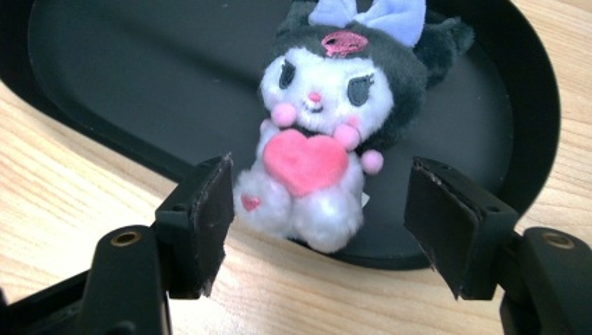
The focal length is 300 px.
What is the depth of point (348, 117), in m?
0.117
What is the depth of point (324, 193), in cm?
10.7
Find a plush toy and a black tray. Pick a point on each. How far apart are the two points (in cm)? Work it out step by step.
Plush toy: pixel (356, 64), depth ≈ 11.8 cm
Black tray: pixel (140, 70), depth ≈ 17.5 cm
Offset across the image ≈ 11.5 cm
Depth offset = 17.5 - 11.8 = 5.7 cm
Total distance = √(offset across the image² + depth offset²) = √(11.5² + 5.7²) = 12.8 cm
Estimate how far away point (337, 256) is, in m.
0.136
